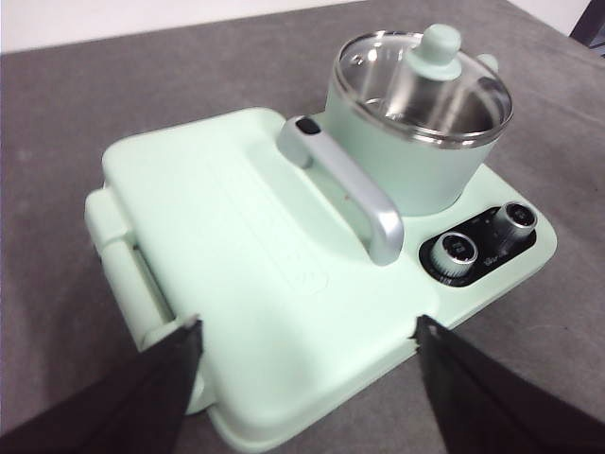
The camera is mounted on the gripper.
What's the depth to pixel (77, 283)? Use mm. 361 millimetres from the camera.
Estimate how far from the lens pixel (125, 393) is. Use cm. Maybe 8.2 centimetres.
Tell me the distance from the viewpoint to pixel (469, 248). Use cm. Depth: 35.2 centimetres.
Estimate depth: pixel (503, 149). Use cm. Around 58.0 centimetres.
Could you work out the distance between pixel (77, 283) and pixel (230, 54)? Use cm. It's about 40.4 centimetres.
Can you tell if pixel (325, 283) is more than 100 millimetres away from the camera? Yes
